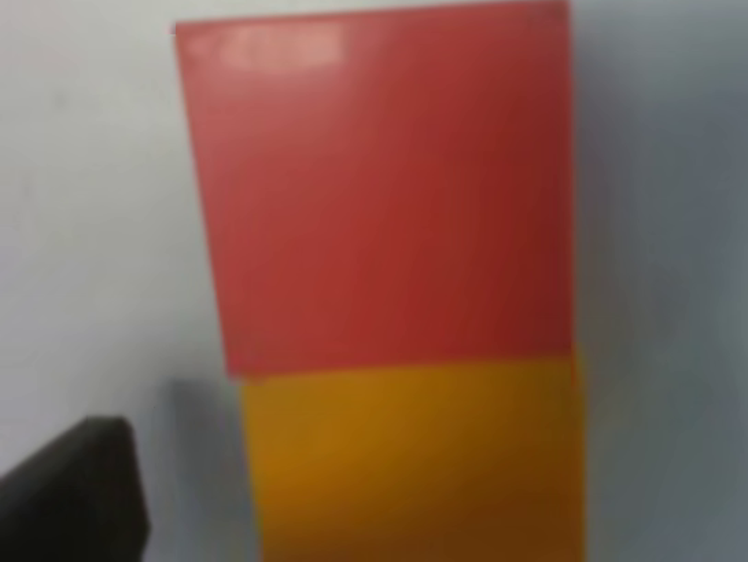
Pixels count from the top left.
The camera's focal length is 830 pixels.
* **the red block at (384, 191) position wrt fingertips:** Left: 0.4 inches, up: 1.6 inches, back: 0.2 inches.
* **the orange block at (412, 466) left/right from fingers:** Left: 0.3 inches.
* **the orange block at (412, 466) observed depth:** 4.3 inches.
